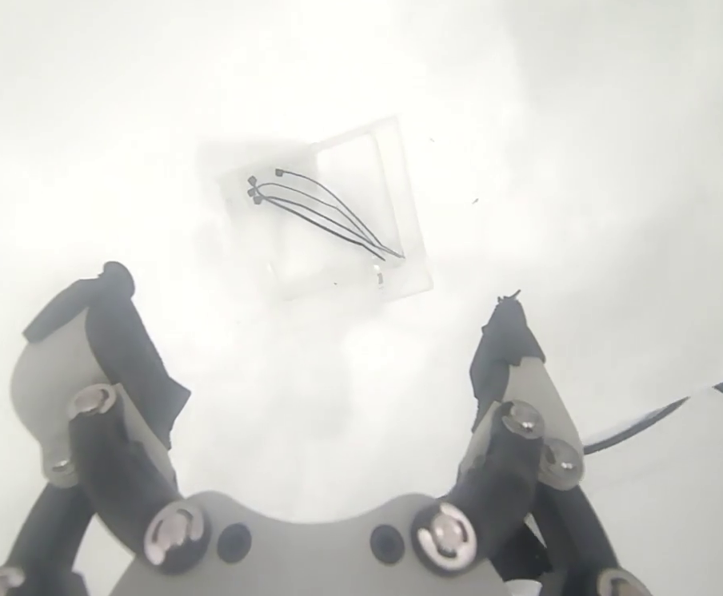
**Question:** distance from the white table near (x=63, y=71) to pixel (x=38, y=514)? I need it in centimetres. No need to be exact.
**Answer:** Approx. 22 centimetres

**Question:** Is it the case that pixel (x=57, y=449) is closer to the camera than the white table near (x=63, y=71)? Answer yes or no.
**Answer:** Yes

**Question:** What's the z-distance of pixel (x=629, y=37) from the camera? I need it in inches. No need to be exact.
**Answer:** Approx. 9 inches

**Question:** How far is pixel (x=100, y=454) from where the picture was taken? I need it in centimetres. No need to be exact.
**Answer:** Approx. 7 centimetres

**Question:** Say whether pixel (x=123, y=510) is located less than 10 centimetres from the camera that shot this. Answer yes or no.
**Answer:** Yes

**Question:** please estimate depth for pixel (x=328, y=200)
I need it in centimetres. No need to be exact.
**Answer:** Approx. 22 centimetres

